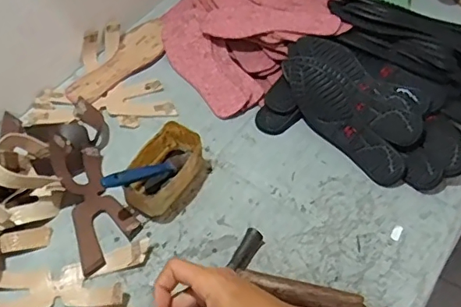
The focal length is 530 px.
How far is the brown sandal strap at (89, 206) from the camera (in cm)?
75.2
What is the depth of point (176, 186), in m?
0.75
